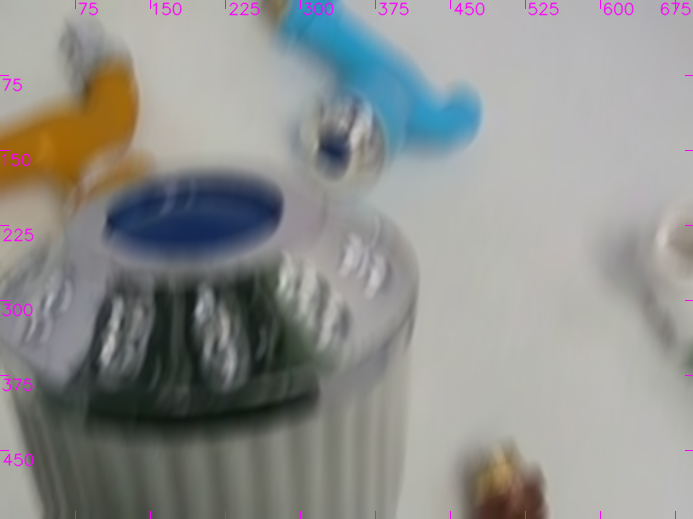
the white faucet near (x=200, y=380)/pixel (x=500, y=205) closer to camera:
the white faucet near (x=200, y=380)
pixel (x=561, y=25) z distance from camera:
21.0 inches
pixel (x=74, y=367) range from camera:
2.9 inches
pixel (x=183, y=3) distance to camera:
16.8 inches
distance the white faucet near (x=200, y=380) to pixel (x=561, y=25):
19.5 inches
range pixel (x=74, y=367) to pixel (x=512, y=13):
18.8 inches
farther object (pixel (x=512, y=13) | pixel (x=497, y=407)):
pixel (x=512, y=13)
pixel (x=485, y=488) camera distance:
13.9 inches
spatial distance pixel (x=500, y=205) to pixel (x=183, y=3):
6.5 inches
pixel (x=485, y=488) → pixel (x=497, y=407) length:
1.9 inches
